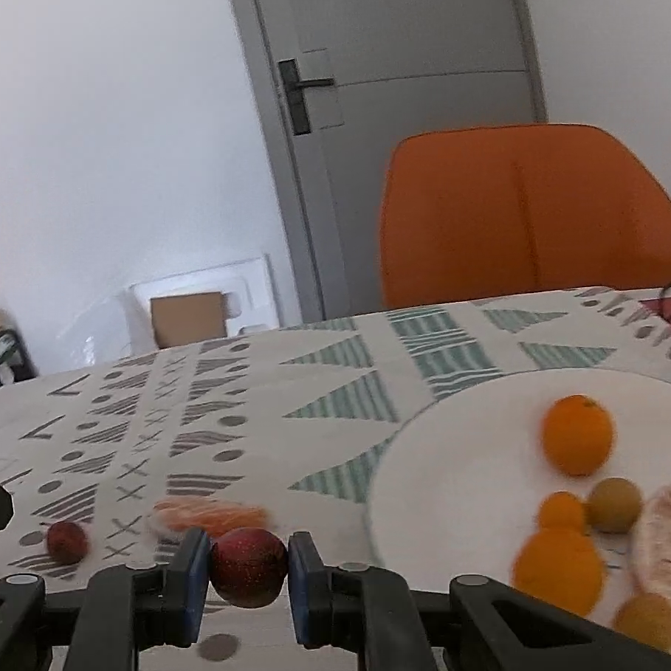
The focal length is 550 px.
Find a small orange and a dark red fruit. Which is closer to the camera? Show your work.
Small orange: pixel (575, 430), depth ≈ 24.1 cm
Dark red fruit: pixel (246, 563), depth ≈ 12.0 cm
Depths: 12.0 < 24.1
Closer: dark red fruit
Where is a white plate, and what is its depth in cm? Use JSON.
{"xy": [460, 483], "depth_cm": 25.4}
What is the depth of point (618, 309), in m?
0.39
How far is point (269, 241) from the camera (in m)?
1.65
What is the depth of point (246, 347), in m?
0.51
